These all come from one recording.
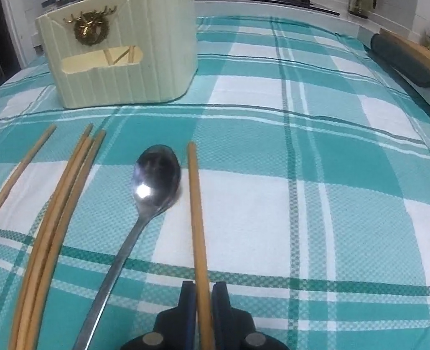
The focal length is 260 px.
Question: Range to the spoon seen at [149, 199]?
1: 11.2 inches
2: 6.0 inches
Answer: 2

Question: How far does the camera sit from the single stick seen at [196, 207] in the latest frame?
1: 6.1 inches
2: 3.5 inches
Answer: 1

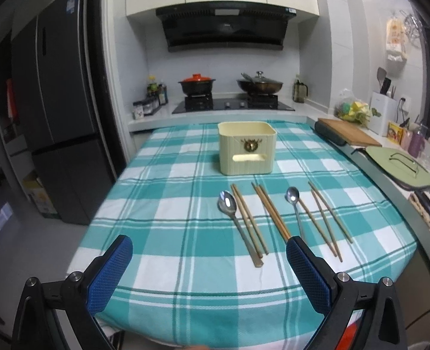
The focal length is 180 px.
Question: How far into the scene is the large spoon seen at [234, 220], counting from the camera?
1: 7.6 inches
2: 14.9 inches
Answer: 2

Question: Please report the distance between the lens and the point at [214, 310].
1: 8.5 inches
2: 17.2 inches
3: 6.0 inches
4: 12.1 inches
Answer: 1

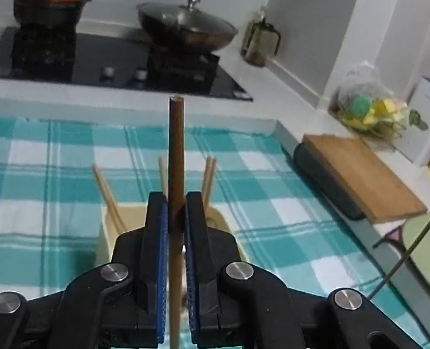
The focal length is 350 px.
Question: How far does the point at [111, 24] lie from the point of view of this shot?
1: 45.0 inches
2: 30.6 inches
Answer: 1

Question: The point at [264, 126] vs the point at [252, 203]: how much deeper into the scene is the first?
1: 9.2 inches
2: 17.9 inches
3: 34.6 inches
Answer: 1

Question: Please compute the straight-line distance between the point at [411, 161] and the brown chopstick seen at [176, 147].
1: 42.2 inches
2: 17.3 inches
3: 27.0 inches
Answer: 1

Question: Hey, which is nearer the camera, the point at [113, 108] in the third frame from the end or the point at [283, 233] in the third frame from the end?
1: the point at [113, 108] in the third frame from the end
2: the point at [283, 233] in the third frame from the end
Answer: 2

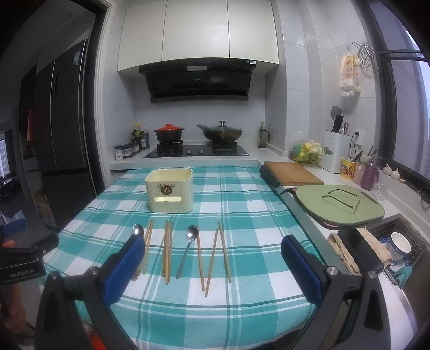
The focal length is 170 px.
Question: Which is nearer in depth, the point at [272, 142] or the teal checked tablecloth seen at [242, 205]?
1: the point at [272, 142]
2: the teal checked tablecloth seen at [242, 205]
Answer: 2

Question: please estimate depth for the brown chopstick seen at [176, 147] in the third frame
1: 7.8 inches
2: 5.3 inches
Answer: 2

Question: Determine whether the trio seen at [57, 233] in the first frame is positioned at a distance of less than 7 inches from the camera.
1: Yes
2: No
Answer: 1

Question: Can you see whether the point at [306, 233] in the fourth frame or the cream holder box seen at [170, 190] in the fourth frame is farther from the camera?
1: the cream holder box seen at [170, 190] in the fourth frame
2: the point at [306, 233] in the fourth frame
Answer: 1

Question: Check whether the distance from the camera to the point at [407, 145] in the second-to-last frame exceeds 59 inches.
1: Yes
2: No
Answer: 2

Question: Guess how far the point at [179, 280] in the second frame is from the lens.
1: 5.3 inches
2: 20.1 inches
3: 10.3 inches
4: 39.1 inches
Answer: 3

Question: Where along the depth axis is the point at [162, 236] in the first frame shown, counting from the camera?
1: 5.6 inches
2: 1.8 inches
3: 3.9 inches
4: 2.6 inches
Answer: 1

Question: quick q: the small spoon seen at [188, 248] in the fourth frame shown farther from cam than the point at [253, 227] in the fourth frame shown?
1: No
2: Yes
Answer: 1

